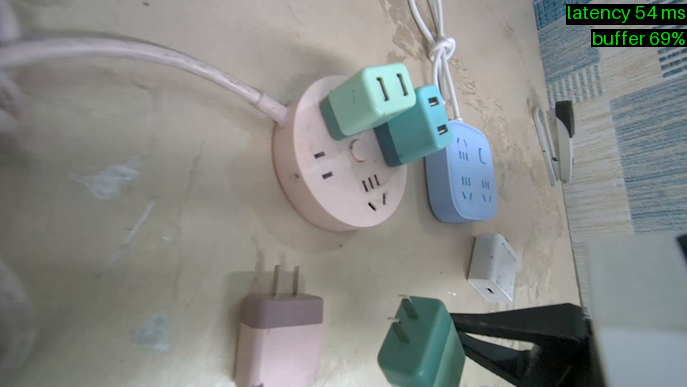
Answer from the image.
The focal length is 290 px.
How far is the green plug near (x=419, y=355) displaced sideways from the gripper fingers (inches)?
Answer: From here, 1.0 inches right.
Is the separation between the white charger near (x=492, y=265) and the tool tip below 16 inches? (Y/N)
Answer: Y
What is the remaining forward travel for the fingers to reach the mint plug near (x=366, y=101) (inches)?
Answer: 4.0 inches forward.
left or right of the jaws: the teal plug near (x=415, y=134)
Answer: right
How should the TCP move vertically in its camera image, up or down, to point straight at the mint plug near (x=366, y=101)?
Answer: Up, toward the mint plug near (x=366, y=101).
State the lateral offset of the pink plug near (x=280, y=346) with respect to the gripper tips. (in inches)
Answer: Should be 1.8 inches left.
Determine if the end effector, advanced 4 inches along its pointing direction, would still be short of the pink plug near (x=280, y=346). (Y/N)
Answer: N
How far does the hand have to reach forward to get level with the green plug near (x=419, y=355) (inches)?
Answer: Close to 1.1 inches.
